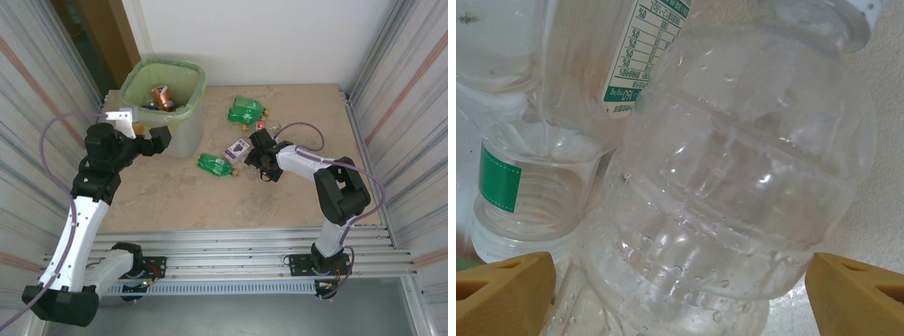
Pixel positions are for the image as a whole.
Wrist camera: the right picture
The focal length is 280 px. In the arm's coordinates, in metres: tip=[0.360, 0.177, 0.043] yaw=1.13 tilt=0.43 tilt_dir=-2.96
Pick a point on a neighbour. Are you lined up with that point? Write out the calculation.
Neighbour: pixel (498, 179)
Spot straight below the gripper: (698, 235)
Offset right in the image ≈ -0.058 m
Offset up in the image ≈ 0.029 m
Image right, in the arm's axes = (cos(yaw), sin(yaw)) = (cos(1.13), sin(1.13)) = (0.427, 0.904)
Image up, in the arm's axes = (-sin(yaw), cos(yaw)) = (-0.904, 0.427)
Move = offset right × image right + offset up × image up = -0.058 × (0.427, 0.904) + 0.029 × (-0.904, 0.427) = (-0.051, -0.040) m
Goal = tip + move = (0.360, 0.177) + (-0.051, -0.040) = (0.309, 0.137) m
Distance to move = √((-0.051)² + (-0.040)²) = 0.065 m
Lined up (within 0.02 m)? 0.065 ≥ 0.02, so no
